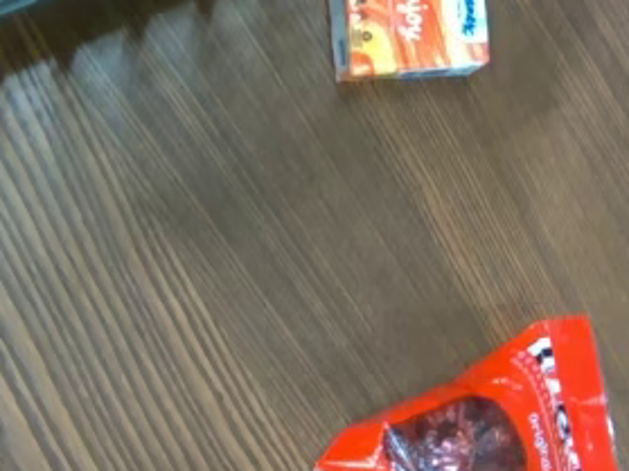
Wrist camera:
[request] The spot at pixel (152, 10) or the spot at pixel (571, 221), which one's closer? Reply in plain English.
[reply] That's the spot at pixel (152, 10).
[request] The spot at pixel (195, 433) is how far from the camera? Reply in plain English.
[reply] Roughly 347 mm from the viewpoint.
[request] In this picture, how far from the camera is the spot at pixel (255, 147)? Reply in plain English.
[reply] Looks like 361 mm.
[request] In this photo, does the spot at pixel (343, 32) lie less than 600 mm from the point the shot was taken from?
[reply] Yes
